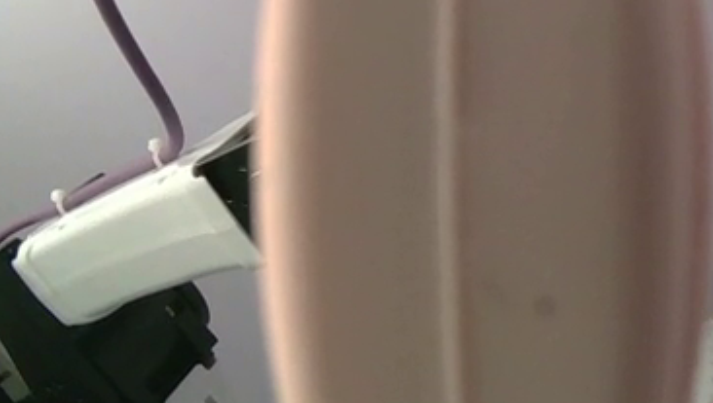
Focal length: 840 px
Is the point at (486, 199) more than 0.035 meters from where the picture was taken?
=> yes
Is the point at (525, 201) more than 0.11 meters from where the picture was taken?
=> no
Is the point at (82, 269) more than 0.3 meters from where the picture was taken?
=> yes
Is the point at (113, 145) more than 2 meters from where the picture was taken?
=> no
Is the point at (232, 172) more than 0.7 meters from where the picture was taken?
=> no
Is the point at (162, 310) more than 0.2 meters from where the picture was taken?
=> yes
